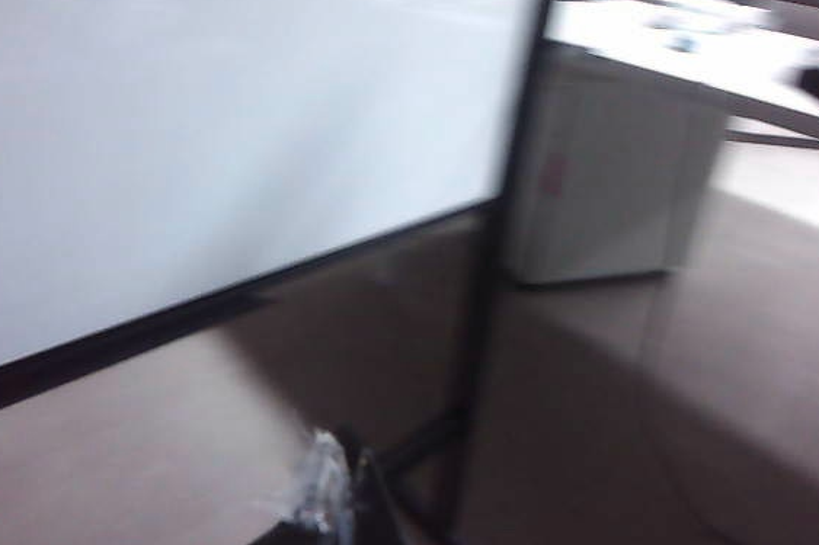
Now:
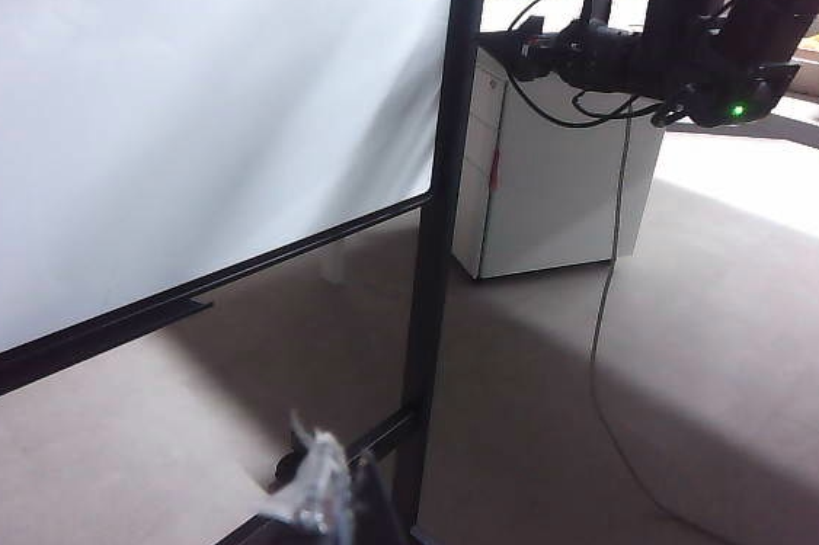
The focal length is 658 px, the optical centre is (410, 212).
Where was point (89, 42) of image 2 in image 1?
[168, 41]
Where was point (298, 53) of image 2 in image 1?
[368, 54]
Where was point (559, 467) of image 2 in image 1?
[607, 482]
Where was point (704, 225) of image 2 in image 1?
[761, 238]
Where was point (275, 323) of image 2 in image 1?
[320, 322]
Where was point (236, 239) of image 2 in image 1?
[299, 240]
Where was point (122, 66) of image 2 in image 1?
[198, 65]
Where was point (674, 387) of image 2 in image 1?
[728, 405]
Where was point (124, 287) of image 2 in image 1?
[190, 285]
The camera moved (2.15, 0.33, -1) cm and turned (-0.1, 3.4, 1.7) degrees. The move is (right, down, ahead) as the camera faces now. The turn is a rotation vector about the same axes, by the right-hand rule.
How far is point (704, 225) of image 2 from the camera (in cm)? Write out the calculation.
In image 1: (761, 238)
Lens distortion: small
Corrected for the turn = (761, 238) rotated by (0.1, -3.4, -1.7) degrees = (713, 227)
Disparity in x = 713 − 704 = 9 px, too small to triangulate
Depth by eye ≈ 225.4 cm
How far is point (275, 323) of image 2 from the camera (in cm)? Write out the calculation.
In image 1: (320, 322)
Lens distortion: small
Corrected for the turn = (320, 322) rotated by (0.1, -3.4, -1.7) degrees = (283, 325)
Disparity in x = 283 − 275 = 8 px, too small to triangulate
Depth by eye ≈ 168.1 cm
